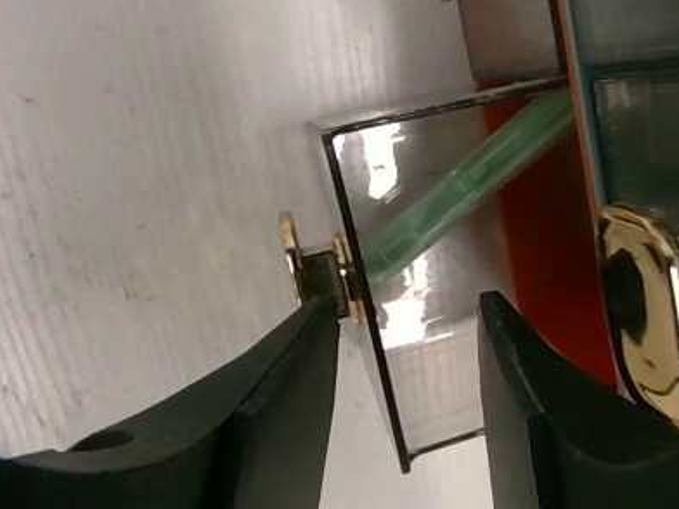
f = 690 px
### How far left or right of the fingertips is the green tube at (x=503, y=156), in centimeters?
right by 2.6 cm

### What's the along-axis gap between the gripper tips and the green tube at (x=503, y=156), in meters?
about 0.057 m

